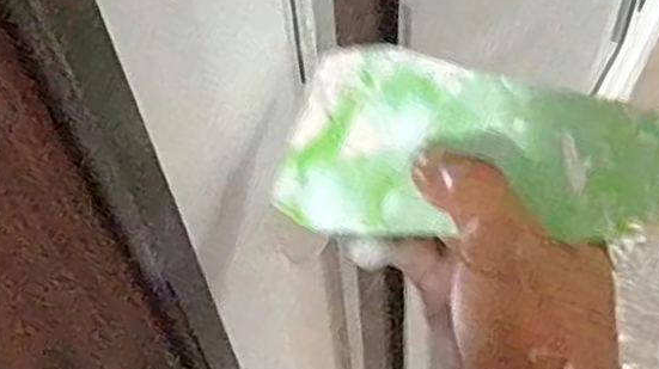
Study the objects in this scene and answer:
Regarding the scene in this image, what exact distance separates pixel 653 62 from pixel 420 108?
6.289 feet

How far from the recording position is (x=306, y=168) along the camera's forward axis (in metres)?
0.318

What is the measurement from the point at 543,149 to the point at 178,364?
0.193m

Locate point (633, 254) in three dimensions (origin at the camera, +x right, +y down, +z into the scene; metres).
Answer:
(0.642, 0.150, 1.671)

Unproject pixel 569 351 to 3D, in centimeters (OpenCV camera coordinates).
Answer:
(7.5, 5.2, 24.4)

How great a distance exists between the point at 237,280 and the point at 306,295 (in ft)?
0.332

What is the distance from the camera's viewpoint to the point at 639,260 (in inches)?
65.83

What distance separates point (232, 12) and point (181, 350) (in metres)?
0.160

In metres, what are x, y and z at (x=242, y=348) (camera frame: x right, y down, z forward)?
(-0.049, 0.092, 0.437)

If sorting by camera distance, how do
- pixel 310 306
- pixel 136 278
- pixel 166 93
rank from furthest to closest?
pixel 310 306, pixel 136 278, pixel 166 93

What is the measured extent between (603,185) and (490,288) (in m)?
0.062

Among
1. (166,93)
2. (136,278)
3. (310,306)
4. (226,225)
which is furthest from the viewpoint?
(310,306)

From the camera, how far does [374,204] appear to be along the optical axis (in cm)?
30.3

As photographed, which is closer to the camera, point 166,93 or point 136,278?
point 166,93

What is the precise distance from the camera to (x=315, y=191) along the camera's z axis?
1.028ft

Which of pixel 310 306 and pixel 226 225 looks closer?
pixel 226 225

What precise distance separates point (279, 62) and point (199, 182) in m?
0.067

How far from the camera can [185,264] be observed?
32.3cm

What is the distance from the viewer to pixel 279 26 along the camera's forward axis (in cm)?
32.7

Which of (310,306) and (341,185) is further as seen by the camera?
(310,306)

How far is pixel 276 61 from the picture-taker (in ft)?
1.115

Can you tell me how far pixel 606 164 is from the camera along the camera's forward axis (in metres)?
0.279

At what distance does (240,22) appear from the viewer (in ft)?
0.992
